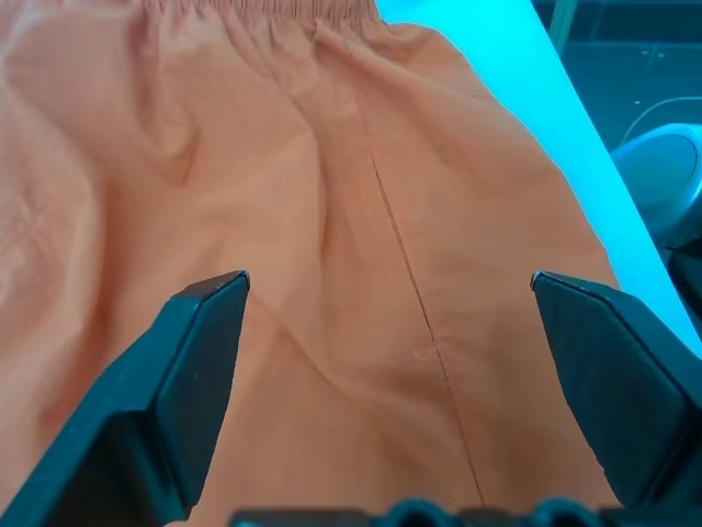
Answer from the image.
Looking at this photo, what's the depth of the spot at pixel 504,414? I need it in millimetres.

The picture puts the spot at pixel 504,414 at a depth of 129 mm.

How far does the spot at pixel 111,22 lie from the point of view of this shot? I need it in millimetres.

The spot at pixel 111,22 is at a depth of 203 mm.

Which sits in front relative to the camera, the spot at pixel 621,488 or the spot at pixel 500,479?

In this photo, of the spot at pixel 621,488 and the spot at pixel 500,479, the one closer to the camera is the spot at pixel 621,488.

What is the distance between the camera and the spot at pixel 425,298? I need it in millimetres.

From the lens, the spot at pixel 425,298 is about 149 mm away.

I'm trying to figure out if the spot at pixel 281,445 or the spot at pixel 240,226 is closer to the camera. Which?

Between the spot at pixel 281,445 and the spot at pixel 240,226, the one that comes first in depth is the spot at pixel 281,445.

